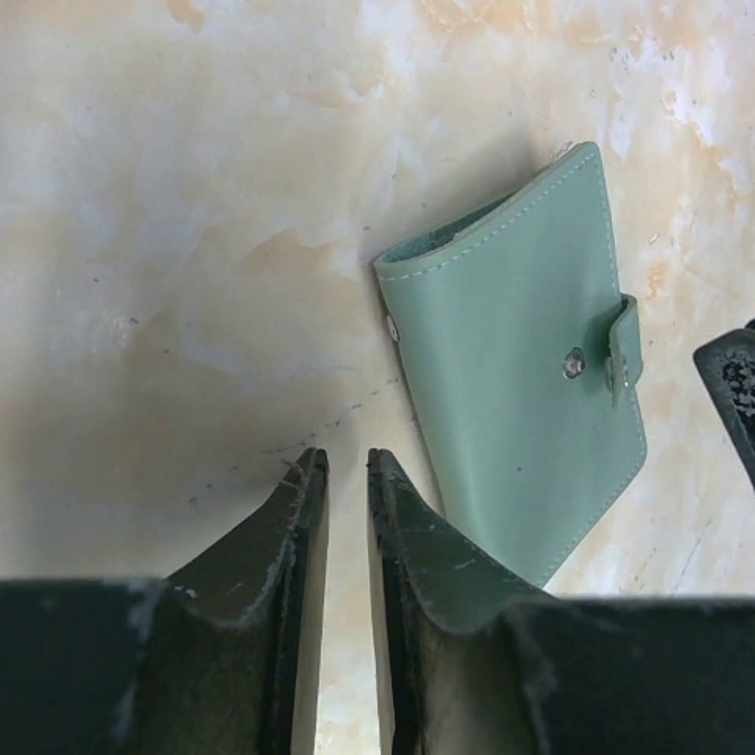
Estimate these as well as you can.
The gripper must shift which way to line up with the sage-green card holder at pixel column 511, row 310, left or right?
Right.

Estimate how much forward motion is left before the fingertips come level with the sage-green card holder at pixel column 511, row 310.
3.5 centimetres.

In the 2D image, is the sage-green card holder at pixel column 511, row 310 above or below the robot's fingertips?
Above.

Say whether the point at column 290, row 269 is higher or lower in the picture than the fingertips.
Higher.

